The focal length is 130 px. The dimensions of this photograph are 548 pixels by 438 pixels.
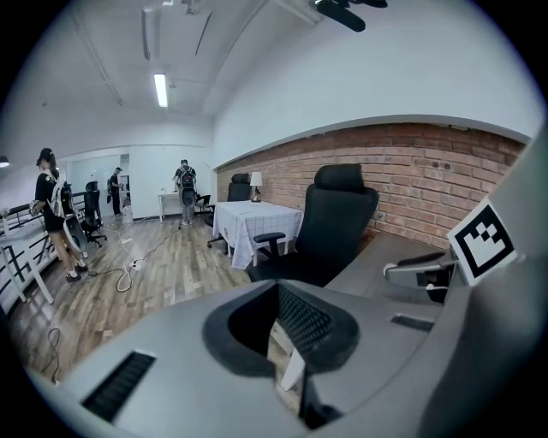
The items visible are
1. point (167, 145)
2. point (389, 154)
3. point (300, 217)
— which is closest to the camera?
point (389, 154)

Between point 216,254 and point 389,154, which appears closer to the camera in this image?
point 389,154

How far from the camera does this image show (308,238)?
3.148ft

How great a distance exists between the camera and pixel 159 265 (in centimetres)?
120.7

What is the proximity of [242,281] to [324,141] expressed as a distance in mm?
1515

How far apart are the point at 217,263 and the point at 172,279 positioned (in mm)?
543

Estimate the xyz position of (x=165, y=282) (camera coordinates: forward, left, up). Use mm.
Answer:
(996, 1122, -665)

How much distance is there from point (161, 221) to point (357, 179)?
3857 millimetres

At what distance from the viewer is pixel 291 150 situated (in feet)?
4.12

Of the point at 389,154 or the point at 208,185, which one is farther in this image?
the point at 208,185

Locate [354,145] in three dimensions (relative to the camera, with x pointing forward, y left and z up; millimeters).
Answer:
(792, -574, 536)

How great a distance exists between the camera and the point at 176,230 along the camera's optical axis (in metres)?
2.24

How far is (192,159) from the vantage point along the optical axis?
2.92 meters

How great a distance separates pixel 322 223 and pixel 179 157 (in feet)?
12.23

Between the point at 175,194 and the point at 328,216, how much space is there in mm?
3517

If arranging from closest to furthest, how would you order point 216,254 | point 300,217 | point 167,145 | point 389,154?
1. point 389,154
2. point 300,217
3. point 216,254
4. point 167,145

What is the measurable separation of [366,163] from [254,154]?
1.51 m

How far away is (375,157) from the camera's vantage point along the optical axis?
69.6cm

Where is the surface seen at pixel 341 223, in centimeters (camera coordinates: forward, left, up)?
(78.2, -42.1, -3.9)

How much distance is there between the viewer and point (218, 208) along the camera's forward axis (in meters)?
1.31

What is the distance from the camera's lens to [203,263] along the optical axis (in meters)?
1.41

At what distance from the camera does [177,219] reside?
2.89m

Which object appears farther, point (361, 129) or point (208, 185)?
point (208, 185)
